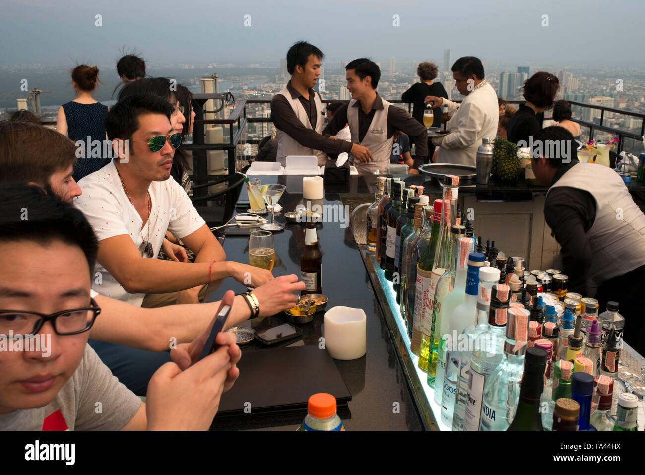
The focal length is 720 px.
i need the depth for the glass bottle of beer located at (311, 262)
(Unit: cm)
Answer: 192 cm
Now find how far the gin bottle located at (506, 375) is from the glass bottle of beer located at (311, 262). (Unit: cm)
Answer: 76 cm
Find the depth of the gin bottle located at (506, 375). (Unit: cm)
Answer: 127 cm
Can you see whether point (114, 190) or point (40, 370) is farther from the camera?
Answer: point (114, 190)
distance from camera to point (9, 367)? (Unit: cm)
Answer: 118 cm
Is point (42, 364) at less than 60 cm from the camera? Reply YES or NO.
Answer: NO
Estimate the true distance between point (40, 370) and point (9, 367). (Unit: cm)
Answer: 5 cm
